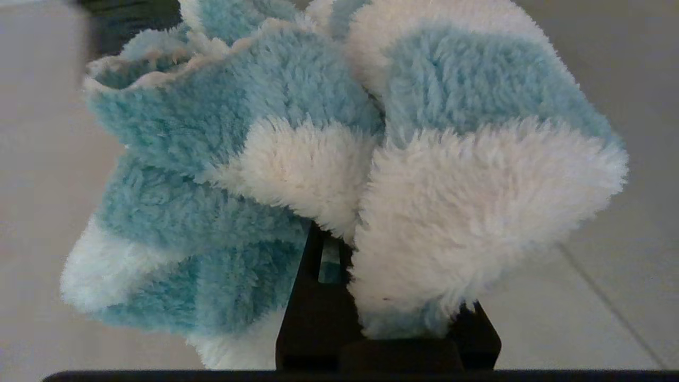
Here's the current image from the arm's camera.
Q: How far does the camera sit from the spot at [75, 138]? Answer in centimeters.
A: About 29.4 cm
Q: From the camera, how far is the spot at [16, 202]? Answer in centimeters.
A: About 25.7 cm
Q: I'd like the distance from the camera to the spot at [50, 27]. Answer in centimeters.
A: About 38.7 cm
